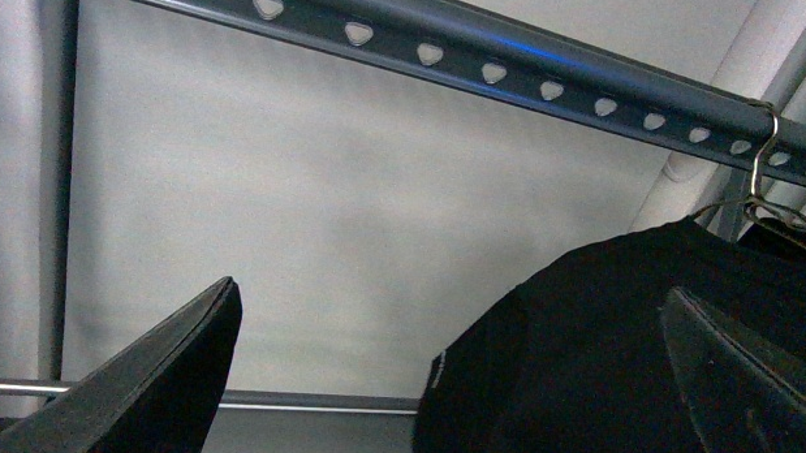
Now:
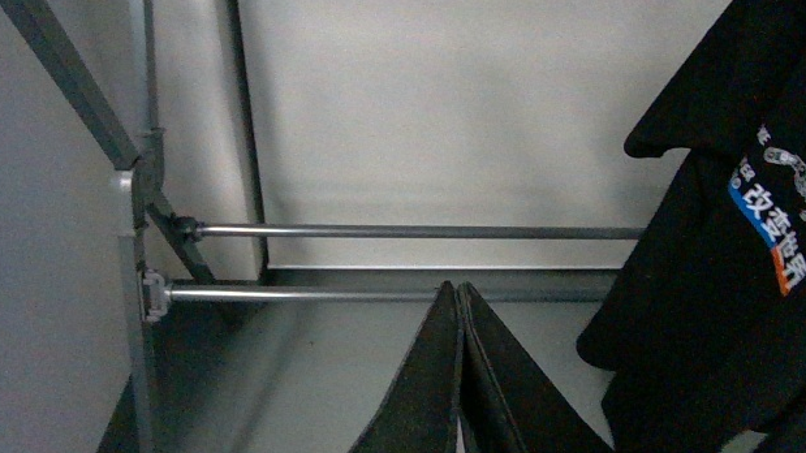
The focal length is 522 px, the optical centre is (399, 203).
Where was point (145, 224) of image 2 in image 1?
out of view
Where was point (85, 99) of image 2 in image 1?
out of view
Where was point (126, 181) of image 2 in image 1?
out of view
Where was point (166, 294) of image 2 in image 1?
out of view
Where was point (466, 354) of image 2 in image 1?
on the gripper
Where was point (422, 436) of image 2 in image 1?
on the gripper
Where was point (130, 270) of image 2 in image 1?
out of view
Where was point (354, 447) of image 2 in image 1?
on the gripper
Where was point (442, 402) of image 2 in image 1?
on the gripper
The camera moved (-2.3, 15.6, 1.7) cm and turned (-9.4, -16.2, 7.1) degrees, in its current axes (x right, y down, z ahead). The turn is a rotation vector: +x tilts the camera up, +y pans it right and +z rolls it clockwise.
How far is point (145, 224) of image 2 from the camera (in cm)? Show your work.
Same point in image 1: out of view, so can't triangulate
Depth ~ 89.1 cm
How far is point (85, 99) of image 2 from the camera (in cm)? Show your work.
Same point in image 1: out of view, so can't triangulate
Depth ~ 63.8 cm
